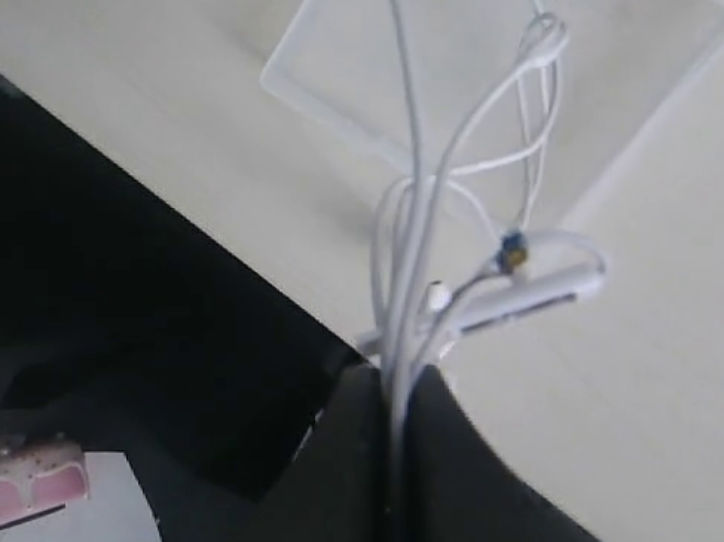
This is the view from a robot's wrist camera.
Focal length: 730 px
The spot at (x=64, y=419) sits 16.8 inches from the camera.
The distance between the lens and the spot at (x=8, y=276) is 13.5 inches.
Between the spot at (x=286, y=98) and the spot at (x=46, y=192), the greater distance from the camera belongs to the spot at (x=46, y=192).
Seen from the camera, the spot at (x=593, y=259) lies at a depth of 9.0 inches.
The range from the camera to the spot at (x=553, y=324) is 9.8 inches.
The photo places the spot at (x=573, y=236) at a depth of 9.2 inches.
